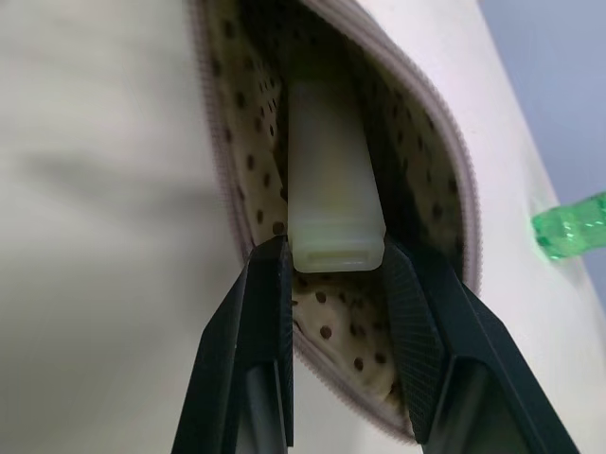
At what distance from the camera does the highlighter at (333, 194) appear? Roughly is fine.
10 cm
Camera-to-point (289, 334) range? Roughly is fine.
7 cm
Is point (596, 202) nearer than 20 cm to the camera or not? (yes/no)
no
